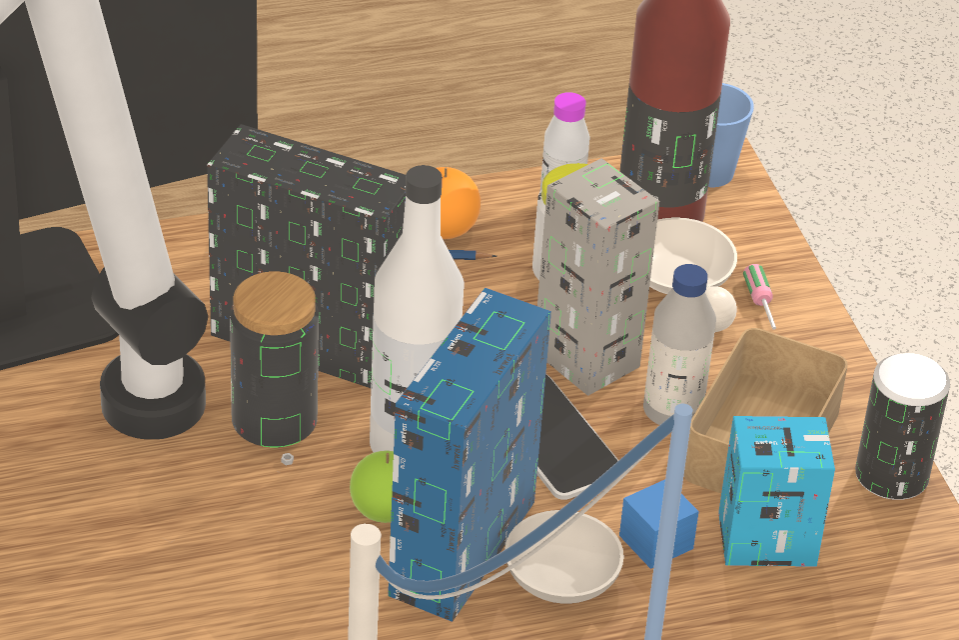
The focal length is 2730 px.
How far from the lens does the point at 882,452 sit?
2.38 m

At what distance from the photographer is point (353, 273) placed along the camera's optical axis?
2.40 m

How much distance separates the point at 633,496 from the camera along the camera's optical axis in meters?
2.33

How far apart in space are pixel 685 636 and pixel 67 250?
2.382 feet

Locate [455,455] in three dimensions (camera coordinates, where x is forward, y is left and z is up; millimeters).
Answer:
(2152, 19, -107)

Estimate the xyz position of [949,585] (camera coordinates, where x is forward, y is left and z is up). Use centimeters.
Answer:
(233.6, -40.2, -22.7)

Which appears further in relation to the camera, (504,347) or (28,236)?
(28,236)

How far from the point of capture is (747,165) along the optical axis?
2761mm

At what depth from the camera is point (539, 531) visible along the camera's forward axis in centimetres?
197.2

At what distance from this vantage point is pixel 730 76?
4.47 meters

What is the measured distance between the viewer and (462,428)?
2129 millimetres

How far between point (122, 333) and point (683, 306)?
1.602 ft

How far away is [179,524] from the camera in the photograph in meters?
2.35

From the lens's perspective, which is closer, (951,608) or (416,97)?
(951,608)

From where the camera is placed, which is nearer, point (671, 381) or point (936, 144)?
point (671, 381)

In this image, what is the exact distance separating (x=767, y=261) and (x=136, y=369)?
2.110ft

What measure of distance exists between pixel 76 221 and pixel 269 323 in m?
0.66
